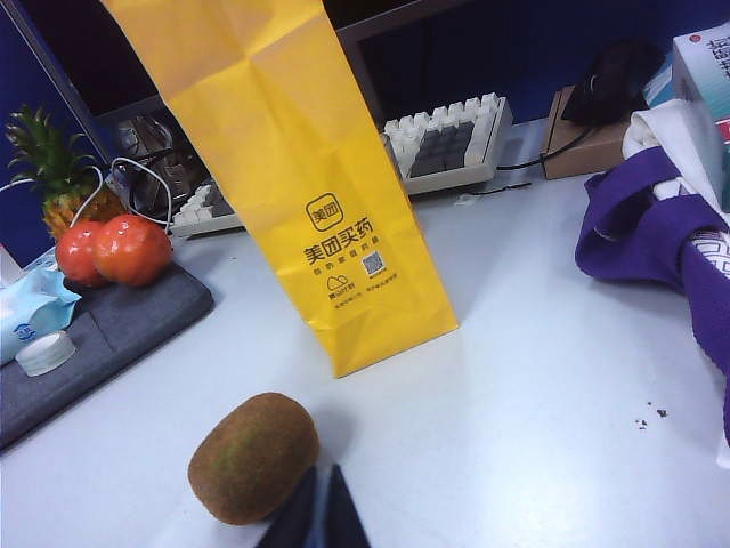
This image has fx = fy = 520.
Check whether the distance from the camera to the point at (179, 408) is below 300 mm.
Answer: no
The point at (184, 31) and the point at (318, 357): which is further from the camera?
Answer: the point at (318, 357)
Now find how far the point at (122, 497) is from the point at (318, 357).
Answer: 157 mm
